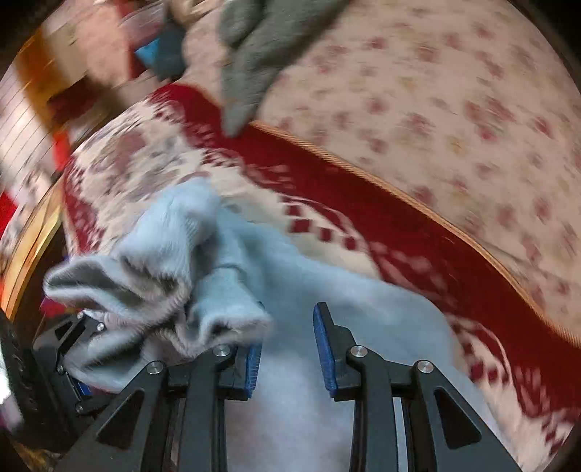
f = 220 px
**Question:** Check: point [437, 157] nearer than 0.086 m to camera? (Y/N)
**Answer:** N.

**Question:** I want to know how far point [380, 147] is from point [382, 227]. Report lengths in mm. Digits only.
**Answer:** 111

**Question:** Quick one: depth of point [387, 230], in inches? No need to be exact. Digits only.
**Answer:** 11

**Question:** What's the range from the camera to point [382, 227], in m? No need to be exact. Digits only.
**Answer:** 0.27

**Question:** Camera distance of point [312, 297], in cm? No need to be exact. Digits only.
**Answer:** 15

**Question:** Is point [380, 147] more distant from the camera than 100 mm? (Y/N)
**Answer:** Y.

